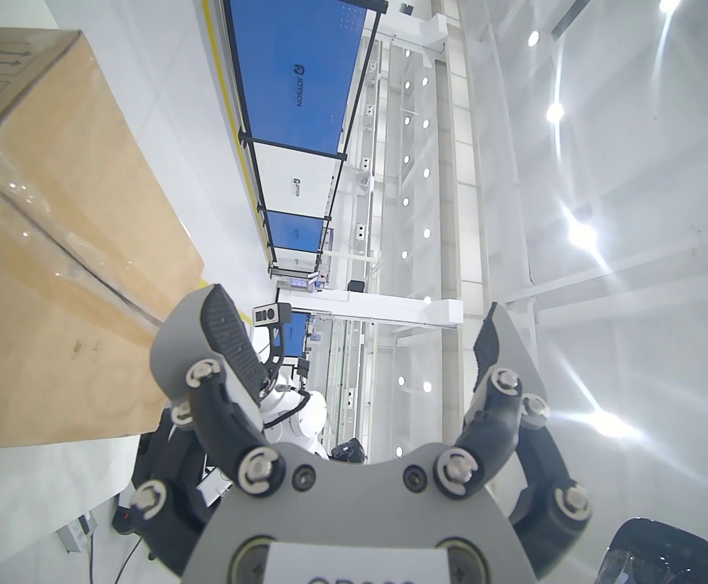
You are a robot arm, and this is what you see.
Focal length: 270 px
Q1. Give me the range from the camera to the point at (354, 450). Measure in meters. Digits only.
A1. 1.872

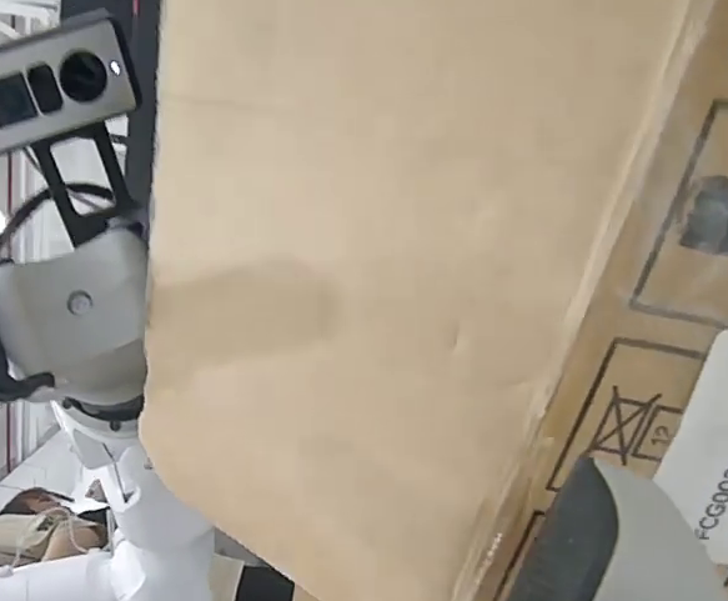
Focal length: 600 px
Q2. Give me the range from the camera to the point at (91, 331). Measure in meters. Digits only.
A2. 0.214

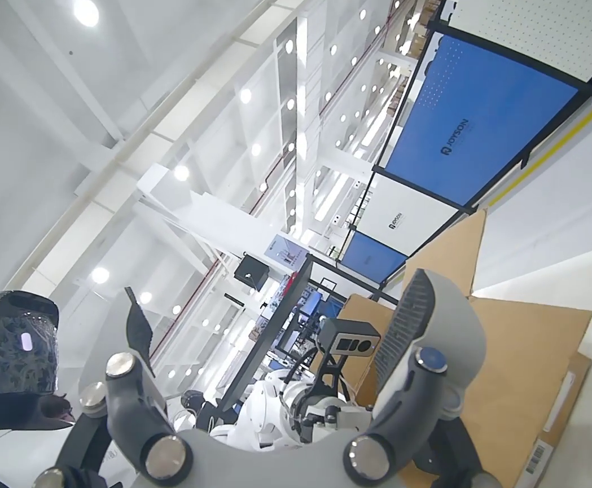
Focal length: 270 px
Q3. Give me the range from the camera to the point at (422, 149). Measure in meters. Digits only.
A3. 2.651

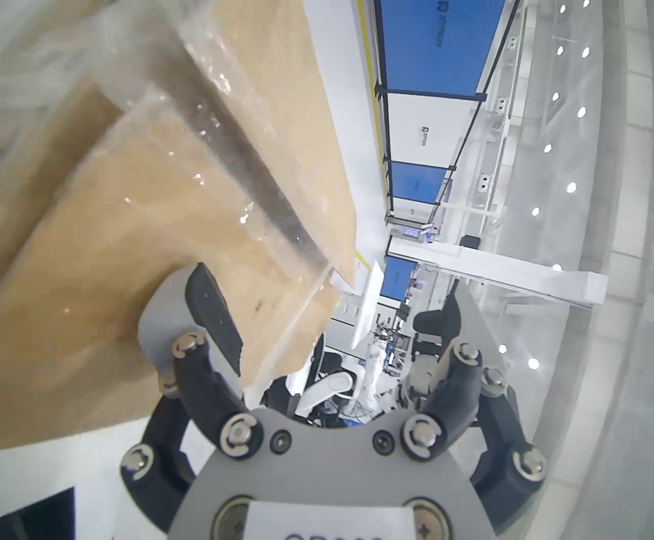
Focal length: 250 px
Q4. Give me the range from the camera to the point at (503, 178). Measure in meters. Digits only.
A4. 7.380

